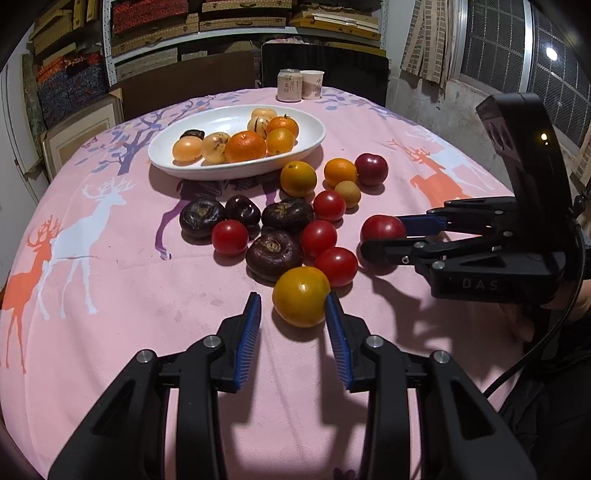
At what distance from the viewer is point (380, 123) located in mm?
410

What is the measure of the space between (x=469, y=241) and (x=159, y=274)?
224 millimetres

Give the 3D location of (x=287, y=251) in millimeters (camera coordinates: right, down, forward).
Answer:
(-3, 6, 164)

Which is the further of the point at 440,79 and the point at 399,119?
the point at 440,79

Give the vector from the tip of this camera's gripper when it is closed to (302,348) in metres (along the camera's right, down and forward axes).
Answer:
(0.007, 0.032, 0.003)

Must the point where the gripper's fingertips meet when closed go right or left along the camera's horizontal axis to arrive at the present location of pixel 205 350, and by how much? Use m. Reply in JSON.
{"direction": "left", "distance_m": 0.030}

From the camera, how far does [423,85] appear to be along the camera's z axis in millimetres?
1141

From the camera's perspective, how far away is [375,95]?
1425 millimetres

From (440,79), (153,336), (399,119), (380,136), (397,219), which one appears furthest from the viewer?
(440,79)

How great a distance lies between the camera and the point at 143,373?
5.4 centimetres

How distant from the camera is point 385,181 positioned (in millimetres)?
265

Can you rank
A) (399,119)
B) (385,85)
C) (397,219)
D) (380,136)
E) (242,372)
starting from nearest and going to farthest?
1. (242,372)
2. (397,219)
3. (380,136)
4. (399,119)
5. (385,85)

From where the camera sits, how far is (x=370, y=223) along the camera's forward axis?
17.1 centimetres

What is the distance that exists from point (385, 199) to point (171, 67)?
55.27 inches

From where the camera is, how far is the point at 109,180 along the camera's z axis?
26.4 centimetres

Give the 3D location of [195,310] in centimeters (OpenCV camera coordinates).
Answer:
(-6.9, 4.8, 14.7)

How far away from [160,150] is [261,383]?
0.319 m

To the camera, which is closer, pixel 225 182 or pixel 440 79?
pixel 225 182

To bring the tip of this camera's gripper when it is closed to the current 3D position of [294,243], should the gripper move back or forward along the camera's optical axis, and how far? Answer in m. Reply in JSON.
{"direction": "forward", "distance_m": 0.038}

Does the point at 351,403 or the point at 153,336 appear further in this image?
the point at 153,336

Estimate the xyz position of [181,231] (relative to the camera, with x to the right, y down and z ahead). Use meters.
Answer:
(-0.105, -0.011, 0.198)

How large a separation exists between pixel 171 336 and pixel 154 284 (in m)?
0.050

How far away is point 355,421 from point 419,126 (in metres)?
0.572

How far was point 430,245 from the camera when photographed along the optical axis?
119mm

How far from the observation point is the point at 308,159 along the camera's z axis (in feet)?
0.967

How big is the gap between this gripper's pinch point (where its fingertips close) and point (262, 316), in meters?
0.030

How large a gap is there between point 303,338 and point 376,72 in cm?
188.5
